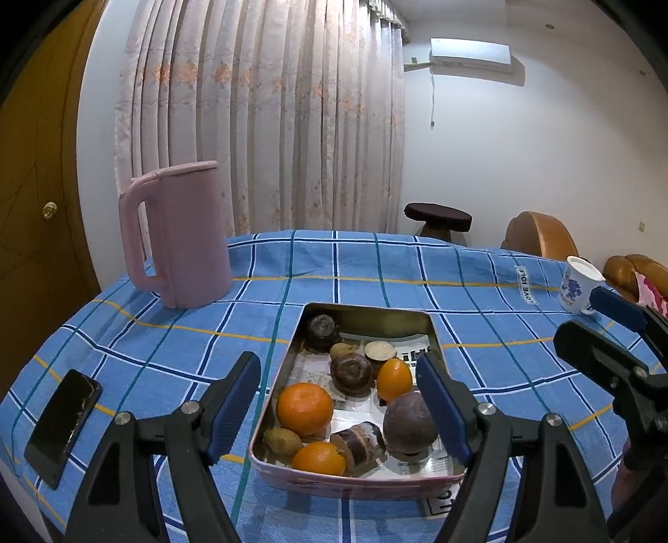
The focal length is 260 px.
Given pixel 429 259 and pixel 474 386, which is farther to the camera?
pixel 429 259

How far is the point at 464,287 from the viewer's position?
427 millimetres

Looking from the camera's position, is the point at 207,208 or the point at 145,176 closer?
the point at 145,176

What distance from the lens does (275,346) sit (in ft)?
0.962

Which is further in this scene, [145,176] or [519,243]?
[519,243]

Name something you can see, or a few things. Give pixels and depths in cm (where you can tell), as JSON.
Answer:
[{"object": "dark phone", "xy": [62, 425]}, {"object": "blue checked tablecloth", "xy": [167, 346], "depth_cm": 26.9}, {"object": "round dark purple fruit", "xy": [409, 423], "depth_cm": 16.1}, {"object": "smaller orange", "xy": [318, 458], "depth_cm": 14.6}, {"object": "large orange", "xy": [304, 408], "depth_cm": 18.3}, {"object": "kiwi", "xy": [282, 442], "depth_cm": 16.4}]

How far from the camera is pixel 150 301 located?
1.154 feet

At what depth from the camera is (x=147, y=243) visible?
70.5cm

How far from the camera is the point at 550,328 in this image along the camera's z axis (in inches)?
12.69

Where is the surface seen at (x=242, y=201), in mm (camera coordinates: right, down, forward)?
(-442, -403, 1104)

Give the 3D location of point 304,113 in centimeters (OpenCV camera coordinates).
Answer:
(-17.9, -96.6, 118.2)

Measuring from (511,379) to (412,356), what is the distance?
0.132 m

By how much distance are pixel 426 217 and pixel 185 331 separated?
206.9cm

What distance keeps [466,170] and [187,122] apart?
2.445 meters

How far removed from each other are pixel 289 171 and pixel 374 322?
121.6 cm

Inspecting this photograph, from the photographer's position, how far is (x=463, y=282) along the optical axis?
432 millimetres

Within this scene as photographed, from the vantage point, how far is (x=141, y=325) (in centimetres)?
29.5

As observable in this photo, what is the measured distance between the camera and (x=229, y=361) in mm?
264
